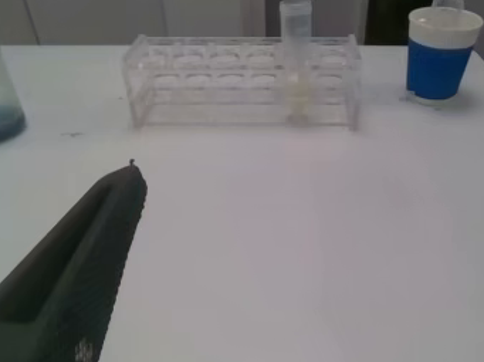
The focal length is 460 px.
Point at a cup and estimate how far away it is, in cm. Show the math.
Location: (444, 26)
Edges: (410, 37), (467, 59)
Size in pixels = √((467 - 410)² + (59 - 37)²) = 61 px
Physical size ≈ 6.5 cm
Distance from the camera = focal length × physical size / size in pixels = 460 × 6.5 / 61 = 49.0 cm
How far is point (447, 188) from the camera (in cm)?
40.7
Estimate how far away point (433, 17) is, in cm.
49.5
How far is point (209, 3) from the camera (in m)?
1.182
